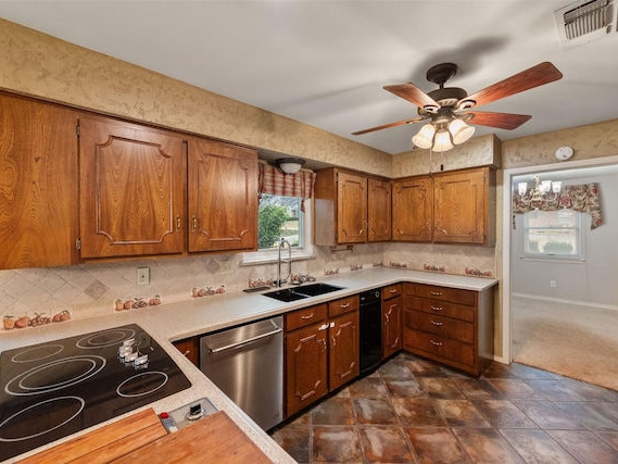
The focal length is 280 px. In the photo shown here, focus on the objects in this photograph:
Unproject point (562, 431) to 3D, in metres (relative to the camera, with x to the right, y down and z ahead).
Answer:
(1.84, 1.45, 2.04)

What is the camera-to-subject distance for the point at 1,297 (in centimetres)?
151

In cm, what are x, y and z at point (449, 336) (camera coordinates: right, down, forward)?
(145, 108, 289)

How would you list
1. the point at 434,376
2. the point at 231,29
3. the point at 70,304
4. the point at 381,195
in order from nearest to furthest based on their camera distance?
the point at 231,29, the point at 70,304, the point at 434,376, the point at 381,195

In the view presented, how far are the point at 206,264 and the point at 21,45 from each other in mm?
1621

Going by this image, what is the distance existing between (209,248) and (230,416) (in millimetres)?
1307

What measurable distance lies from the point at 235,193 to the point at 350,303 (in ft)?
4.63

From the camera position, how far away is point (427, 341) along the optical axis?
305cm

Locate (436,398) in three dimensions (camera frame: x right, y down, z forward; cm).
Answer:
(111, 144, 243)

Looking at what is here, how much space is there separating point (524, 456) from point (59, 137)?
3.35 meters

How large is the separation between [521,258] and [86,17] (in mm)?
7413

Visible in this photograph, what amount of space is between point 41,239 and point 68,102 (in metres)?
0.73

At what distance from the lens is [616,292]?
489cm

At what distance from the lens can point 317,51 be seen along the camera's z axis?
157 cm

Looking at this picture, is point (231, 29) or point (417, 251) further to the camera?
point (417, 251)

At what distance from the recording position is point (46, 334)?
4.97 feet

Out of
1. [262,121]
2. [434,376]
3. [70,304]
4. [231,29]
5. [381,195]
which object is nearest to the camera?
[231,29]

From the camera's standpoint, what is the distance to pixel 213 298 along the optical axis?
2266 mm

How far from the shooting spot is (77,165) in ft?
4.89

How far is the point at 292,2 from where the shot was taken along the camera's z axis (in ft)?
4.05

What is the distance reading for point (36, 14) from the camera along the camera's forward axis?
1.30 m

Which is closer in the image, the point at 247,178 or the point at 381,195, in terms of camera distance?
the point at 247,178

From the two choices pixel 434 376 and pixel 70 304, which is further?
pixel 434 376
